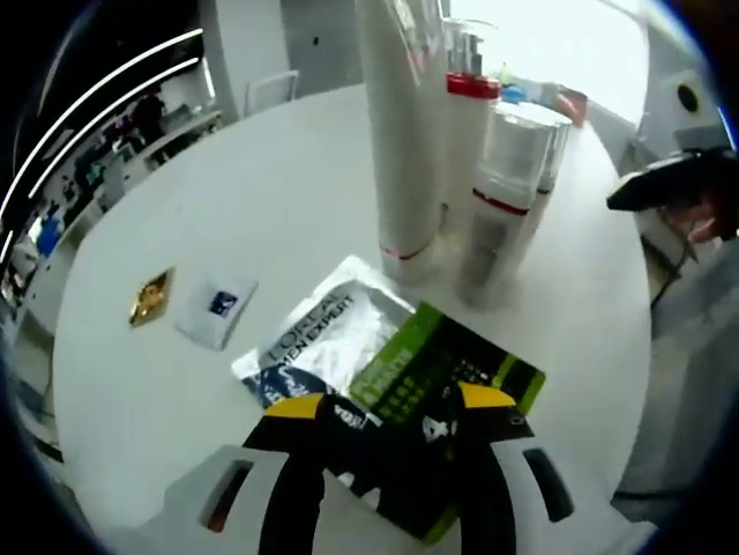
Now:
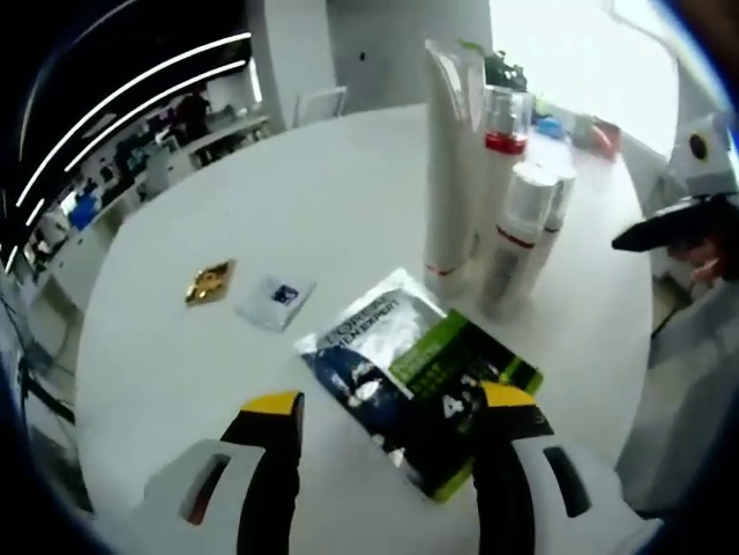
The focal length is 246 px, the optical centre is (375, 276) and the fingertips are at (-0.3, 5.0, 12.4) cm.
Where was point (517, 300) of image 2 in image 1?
[504, 281]
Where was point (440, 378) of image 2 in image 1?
[415, 396]
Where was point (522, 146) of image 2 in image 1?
[495, 89]
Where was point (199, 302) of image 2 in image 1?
[141, 321]
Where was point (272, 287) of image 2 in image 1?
[210, 296]
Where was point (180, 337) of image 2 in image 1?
[128, 363]
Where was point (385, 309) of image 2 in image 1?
[335, 309]
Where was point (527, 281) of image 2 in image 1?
[516, 257]
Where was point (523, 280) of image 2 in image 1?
[512, 256]
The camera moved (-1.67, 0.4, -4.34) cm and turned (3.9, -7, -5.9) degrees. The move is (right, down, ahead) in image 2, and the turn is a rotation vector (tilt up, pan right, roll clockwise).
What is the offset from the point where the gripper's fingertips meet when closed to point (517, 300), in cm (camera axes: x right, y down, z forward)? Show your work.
Match in image 1: (504, 281)
Lens distortion: too large to triangulate
Depth by eye: about 18.3 cm
Right of the camera: about 12.1 cm
Down from the camera: about 2.0 cm
From the fingertips = (right, down, depth) - fingertips = (12.1, 2.0, 18.3) - (-0.3, 5.0, 12.4) = (12.4, -3.0, 5.9) cm
Is that point where the fingertips would close? no
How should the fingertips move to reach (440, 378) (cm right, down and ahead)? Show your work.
Match in image 1: (415, 396)
Lens distortion: small
With the camera's turn undone = (415, 396) rotated by (-3.9, 7, 5.9) degrees = (434, 426)
Disparity in y = 426 - 378 = 48 px
Pixels from centre = 426 - 276 = 150 px
Depth = (focal length * move down - pixels from centre * move ahead) / disparity = (246 * 0.4 - 150 * (-4.34)) / 48 = (98.4 - (-651)) / 48 = 749.4 / 48 = 15.6 cm
Right of the camera: about 4.5 cm
Down from the camera: about 7.1 cm
From the fingertips = (right, down, depth) - fingertips = (4.5, 7.1, 15.6) - (-0.3, 5.0, 12.4) = (4.8, 2.1, 3.2) cm
Is that point where the fingertips would close? no
